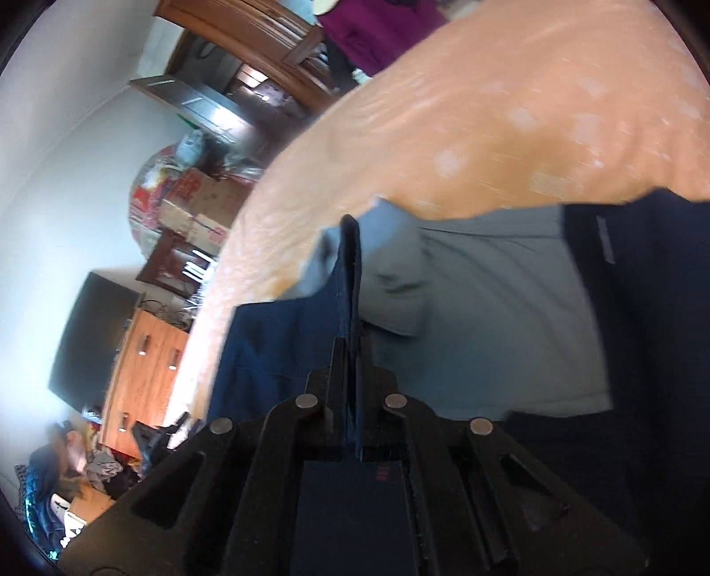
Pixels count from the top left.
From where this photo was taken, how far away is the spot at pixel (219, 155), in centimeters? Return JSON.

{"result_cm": 200.5}

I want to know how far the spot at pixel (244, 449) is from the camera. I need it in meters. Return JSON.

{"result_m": 0.066}

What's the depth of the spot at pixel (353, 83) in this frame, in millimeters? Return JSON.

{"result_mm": 1163}

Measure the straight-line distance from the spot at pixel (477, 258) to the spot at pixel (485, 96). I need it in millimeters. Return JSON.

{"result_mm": 245}

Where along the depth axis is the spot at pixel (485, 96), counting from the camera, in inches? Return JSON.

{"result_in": 10.2}

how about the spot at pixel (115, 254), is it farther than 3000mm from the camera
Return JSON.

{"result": false}

